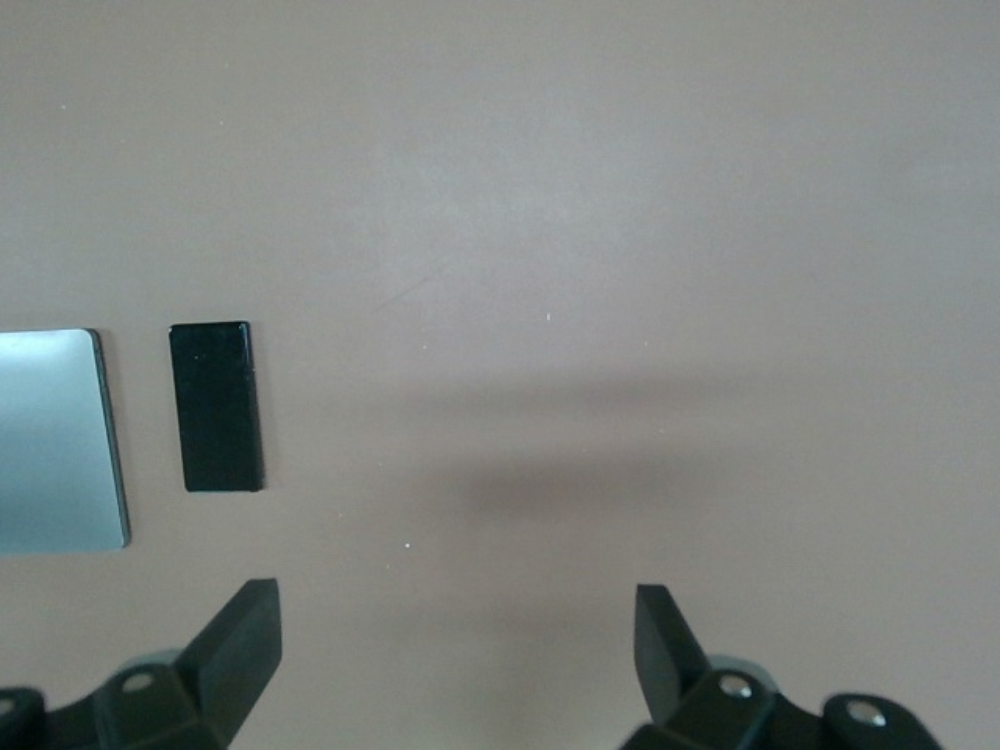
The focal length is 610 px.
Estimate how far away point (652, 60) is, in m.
0.501
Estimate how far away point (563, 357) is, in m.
0.539
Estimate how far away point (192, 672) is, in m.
0.113
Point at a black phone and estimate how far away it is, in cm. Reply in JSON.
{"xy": [210, 352], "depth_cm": 54.6}
